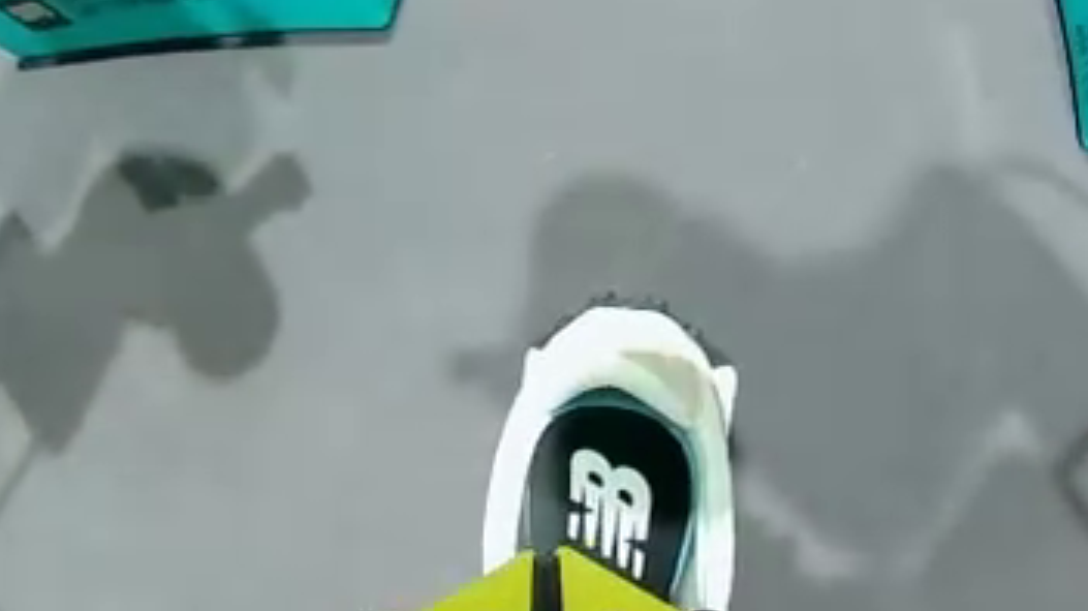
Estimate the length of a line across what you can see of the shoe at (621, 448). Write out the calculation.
Real size ≈ 7.4 cm
Endpoints: (507, 426), (729, 470)
Size in the image = √((729 − 507)² + (470 − 426)²) = 226 px
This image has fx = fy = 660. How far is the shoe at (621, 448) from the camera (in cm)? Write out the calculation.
Depth = focal length × real size ÷ size in the image = 660 × 7.4 ÷ 226 = 21.6 cm
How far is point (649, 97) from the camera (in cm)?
31.0
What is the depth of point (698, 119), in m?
0.305
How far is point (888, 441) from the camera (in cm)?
27.6
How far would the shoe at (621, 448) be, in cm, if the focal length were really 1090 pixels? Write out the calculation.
Depth = focal length × real size ÷ size in the image = 1090 × 7.4 ÷ 226 = 35.7 cm
